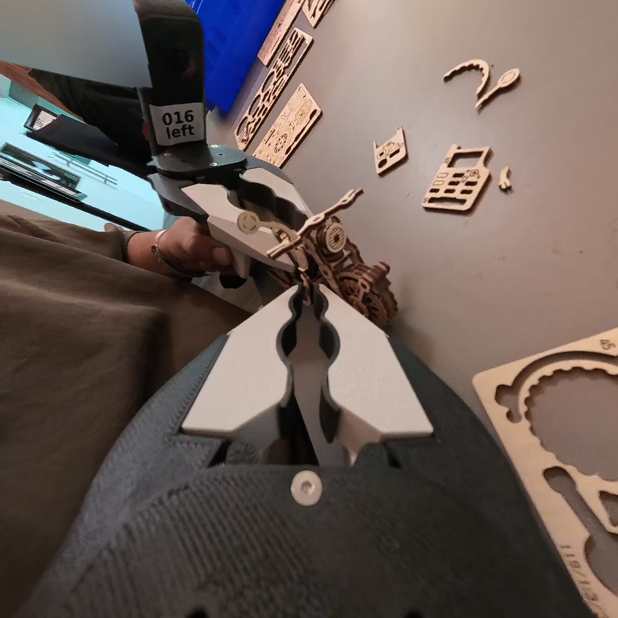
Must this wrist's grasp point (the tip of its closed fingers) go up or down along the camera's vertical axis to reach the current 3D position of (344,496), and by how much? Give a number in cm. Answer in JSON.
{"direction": "down", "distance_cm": 5.0}

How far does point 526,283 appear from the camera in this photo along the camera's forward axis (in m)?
0.11

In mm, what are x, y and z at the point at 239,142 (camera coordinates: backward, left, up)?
(-414, 110, 265)

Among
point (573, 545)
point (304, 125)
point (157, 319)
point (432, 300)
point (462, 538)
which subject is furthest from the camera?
point (304, 125)

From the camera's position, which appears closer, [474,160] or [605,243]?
[605,243]

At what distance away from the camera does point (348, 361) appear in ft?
0.28

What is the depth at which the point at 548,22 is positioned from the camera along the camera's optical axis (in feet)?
0.43

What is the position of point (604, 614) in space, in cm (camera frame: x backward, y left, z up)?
(-7.4, -8.4, -8.7)

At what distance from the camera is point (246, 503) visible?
0.05 meters

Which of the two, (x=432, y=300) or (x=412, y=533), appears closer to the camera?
(x=412, y=533)

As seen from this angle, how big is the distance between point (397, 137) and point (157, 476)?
21.9 cm

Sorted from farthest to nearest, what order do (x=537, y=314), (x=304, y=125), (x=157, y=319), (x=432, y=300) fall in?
(x=304, y=125)
(x=157, y=319)
(x=432, y=300)
(x=537, y=314)

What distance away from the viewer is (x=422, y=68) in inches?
7.23

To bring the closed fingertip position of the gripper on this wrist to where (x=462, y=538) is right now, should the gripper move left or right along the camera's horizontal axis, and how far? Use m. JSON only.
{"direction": "right", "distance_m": 0.026}

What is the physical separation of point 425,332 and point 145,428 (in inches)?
4.88

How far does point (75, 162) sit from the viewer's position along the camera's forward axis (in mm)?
4003

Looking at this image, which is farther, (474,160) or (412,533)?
(474,160)

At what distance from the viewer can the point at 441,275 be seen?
13.6cm

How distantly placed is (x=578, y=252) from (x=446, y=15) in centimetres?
19.9

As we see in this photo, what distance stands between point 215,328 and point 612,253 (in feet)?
0.92

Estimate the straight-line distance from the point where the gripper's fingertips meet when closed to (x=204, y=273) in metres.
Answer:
0.22

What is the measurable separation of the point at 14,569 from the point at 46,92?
1.97 m

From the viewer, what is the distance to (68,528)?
134mm

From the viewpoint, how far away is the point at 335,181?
0.22 meters

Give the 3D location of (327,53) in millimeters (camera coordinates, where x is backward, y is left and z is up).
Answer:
(-291, -21, 287)

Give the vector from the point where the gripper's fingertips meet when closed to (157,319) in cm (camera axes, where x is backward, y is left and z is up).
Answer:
(-10.6, 15.1, -2.5)

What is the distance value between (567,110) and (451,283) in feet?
0.29
